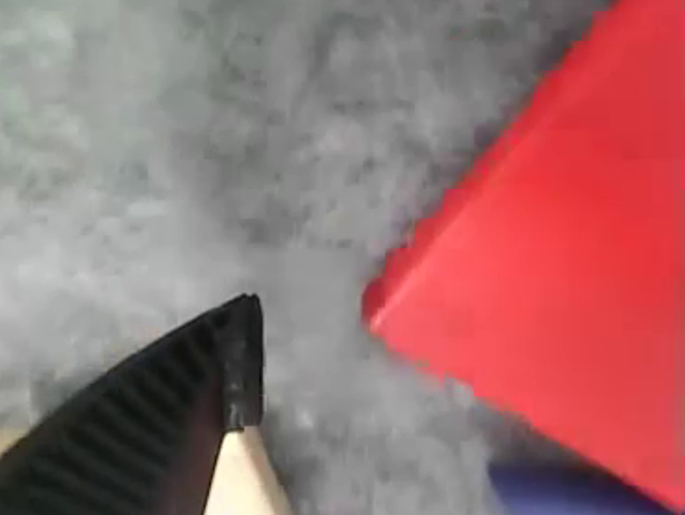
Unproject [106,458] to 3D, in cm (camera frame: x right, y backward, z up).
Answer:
(-2.6, -9.5, -2.2)

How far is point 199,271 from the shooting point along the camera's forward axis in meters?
0.144

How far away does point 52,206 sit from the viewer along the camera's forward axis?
0.138 meters

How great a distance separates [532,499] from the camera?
0.508 ft

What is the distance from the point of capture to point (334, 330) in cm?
14.8

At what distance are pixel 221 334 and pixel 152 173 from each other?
1.29 inches

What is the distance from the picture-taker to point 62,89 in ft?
0.416

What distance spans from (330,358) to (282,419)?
16 mm

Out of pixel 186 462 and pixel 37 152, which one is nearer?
pixel 186 462

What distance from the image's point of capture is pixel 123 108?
0.128 metres

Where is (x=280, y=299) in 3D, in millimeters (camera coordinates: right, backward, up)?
(-11, -144, -7)

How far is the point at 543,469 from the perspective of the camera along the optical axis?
0.530ft

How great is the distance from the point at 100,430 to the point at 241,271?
4.8 cm

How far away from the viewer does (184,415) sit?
0.342 feet

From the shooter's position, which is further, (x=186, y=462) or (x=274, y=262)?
(x=274, y=262)

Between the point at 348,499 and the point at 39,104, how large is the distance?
93 mm

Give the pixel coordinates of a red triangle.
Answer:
[574,226]
